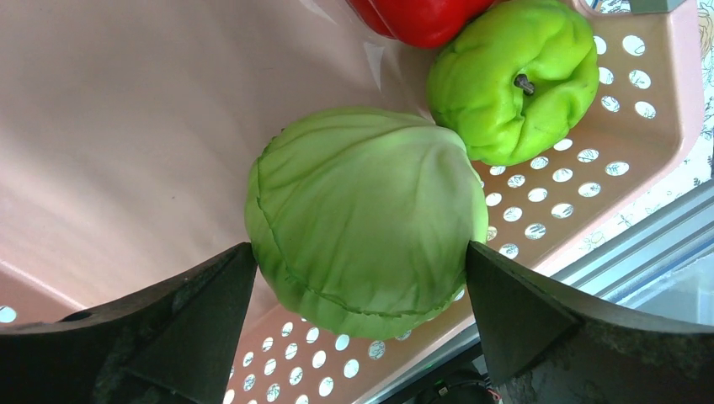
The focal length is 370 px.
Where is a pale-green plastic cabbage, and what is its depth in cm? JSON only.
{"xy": [365, 205], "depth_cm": 12.1}
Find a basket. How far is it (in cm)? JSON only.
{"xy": [155, 87], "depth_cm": 15.6}
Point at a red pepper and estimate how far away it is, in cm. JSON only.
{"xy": [423, 23], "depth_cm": 13.1}
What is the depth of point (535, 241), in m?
0.155
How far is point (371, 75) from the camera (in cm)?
17.8
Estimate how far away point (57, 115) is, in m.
0.151
